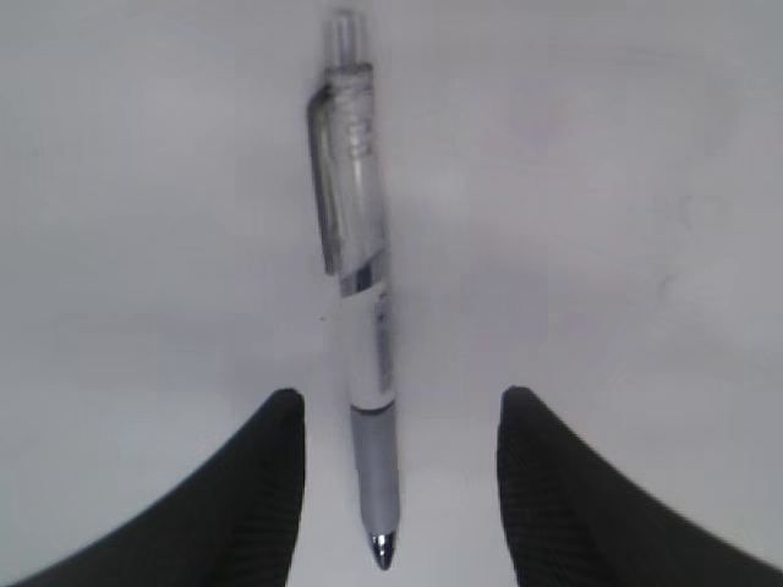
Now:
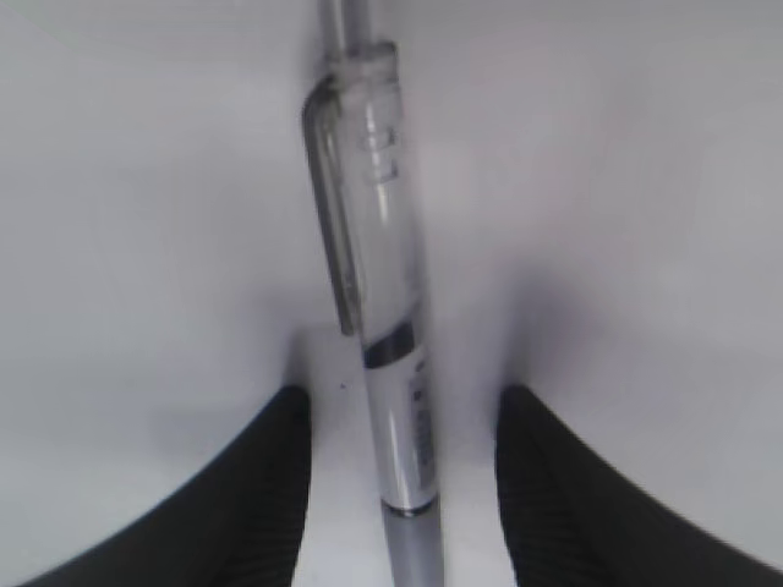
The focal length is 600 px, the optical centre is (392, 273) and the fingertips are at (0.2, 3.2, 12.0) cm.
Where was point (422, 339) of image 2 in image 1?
[386, 276]
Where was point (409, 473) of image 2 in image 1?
[371, 380]
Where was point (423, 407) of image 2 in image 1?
[385, 328]
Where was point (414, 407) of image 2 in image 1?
[377, 327]
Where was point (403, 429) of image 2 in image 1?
[367, 344]
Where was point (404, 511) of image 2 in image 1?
[366, 412]
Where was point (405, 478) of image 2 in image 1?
[368, 384]
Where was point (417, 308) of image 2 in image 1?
[382, 252]
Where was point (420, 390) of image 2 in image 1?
[383, 314]
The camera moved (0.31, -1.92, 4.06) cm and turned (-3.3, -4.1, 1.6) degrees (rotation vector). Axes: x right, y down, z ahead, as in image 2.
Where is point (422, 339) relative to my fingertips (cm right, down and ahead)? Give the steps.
Match in image 1: (386, 276)
Lens distortion: small
Without the rotation = (386, 276) rotated by (3.3, 4.1, -1.6) degrees = (429, 241)
Parallax in y = 241 - 339 = -98 px
Pixels from centre = 241 - 273 = -32 px
Depth = (focal length * move down - pixels from centre * move ahead) / parallax = (600 * (-1.92) - (-32) * 4.06) / (-98) = (-1152 - (-129.92)) / (-98) = -1022.08 / (-98) = 10.4 cm
Right of the camera = (x - centre x) * depth / focal length = (422 - 392) * 10.4 / 600 = 0.5 cm
Down from the camera = (y - centre y) * depth / focal length = (339 - 273) * 10.4 / 600 = 1.1 cm
Offset = (right, down, depth) - fingertips = (0.5, 1.1, 10.4) - (0.2, 3.2, 12.0) = (0.3, -2.1, -1.6) cm
Would closing now pinch that exact spot? no
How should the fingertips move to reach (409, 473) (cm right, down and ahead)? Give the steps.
Match in image 1: (371, 380)
Lens distortion: small
Without the rotation = (371, 380) rotated by (3.3, 4.1, -1.6) degrees = (416, 345)
Parallax in y = 345 - 473 = -128 px
Pixels from centre = 345 - 273 = 72 px
Depth = (focal length * move down - pixels from centre * move ahead) / parallax = (600 * (-1.92) - 72 * 4.06) / (-128) = (-1152 - 292.32) / (-128) = -1444.32 / (-128) = 11.3 cm
Right of the camera = (x - centre x) * depth / focal length = (409 - 392) * 11.3 / 600 = 0.3 cm
Down from the camera = (y - centre y) * depth / focal length = (473 - 273) * 11.3 / 600 = 3.8 cm
Offset = (right, down, depth) - fingertips = (0.3, 3.8, 11.3) - (0.2, 3.2, 12.0) = (0.1, 0.6, -0.7) cm
Would closing now pinch that exact spot? yes
